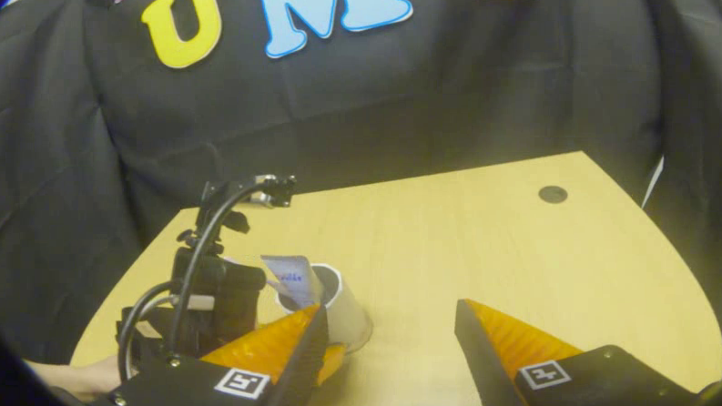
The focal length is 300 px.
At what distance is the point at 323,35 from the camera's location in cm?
51.9

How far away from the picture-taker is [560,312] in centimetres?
24.7

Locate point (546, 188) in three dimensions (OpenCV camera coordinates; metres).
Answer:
(0.320, -0.023, 0.433)

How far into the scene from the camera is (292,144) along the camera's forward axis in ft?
2.267

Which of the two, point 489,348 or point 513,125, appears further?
point 513,125

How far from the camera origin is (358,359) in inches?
11.15

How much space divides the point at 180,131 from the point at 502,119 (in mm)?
860

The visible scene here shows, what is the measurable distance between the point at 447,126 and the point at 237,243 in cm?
50.9

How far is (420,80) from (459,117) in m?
0.118

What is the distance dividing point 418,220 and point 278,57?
51.0cm

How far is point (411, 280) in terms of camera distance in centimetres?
36.6

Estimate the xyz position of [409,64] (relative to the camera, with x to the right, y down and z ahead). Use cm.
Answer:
(9.0, -30.5, 50.4)

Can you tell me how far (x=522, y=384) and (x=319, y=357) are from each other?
0.092m

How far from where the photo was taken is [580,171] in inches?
17.21

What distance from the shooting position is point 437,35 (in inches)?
17.72

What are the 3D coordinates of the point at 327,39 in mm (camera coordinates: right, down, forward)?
(-78, -384, 521)

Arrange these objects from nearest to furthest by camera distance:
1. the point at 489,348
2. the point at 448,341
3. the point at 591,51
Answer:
the point at 489,348 → the point at 448,341 → the point at 591,51

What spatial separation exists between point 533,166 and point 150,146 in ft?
3.579

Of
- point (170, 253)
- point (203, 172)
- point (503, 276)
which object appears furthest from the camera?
point (203, 172)

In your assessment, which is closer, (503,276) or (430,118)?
(503,276)

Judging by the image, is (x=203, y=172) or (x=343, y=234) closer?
(x=343, y=234)

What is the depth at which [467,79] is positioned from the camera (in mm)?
495

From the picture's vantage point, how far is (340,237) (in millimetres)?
487
